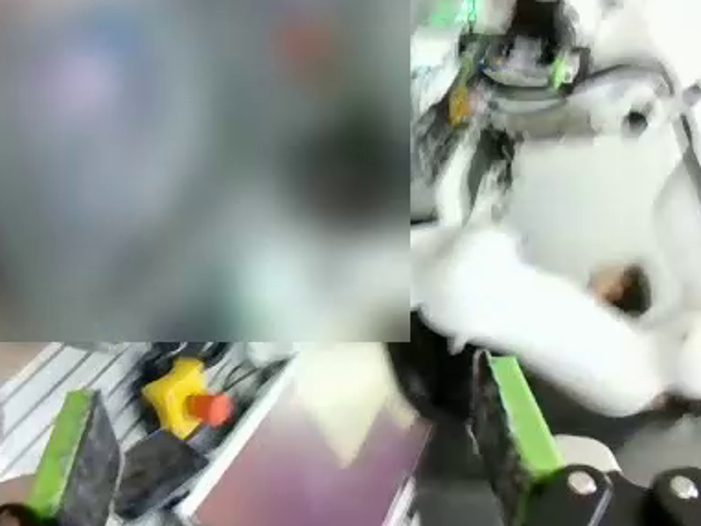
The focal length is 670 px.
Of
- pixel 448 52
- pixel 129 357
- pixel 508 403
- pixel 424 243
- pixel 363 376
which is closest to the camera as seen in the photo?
pixel 508 403

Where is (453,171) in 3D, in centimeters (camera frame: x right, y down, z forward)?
(34.9, -30.1, 220.5)

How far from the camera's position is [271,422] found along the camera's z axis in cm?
97.4

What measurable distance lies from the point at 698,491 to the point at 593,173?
144.67 inches

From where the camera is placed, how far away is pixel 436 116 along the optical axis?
205.0 cm

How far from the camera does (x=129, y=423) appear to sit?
0.746m

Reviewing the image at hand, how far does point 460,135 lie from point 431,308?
5.078 ft

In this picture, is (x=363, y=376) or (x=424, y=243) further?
(x=363, y=376)

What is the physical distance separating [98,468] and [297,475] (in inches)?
35.97

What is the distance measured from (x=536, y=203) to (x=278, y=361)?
2962mm

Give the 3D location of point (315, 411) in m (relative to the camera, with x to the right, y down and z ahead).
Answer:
(-0.054, 0.243, 1.075)

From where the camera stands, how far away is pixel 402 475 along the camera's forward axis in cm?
124.8

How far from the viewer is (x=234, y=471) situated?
0.876 m

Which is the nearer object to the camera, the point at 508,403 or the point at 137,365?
the point at 508,403

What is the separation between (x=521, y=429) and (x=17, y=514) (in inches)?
3.49

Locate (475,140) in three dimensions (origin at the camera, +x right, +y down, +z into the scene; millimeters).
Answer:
(468, -445, 2410)

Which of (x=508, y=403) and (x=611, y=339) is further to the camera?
(x=611, y=339)

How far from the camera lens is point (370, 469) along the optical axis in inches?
45.91

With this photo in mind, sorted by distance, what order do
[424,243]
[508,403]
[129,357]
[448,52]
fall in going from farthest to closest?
[448,52]
[424,243]
[129,357]
[508,403]

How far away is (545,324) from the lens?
79.3cm

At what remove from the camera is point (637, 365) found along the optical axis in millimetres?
804

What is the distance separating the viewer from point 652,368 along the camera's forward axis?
0.807 meters

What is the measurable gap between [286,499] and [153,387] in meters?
0.319
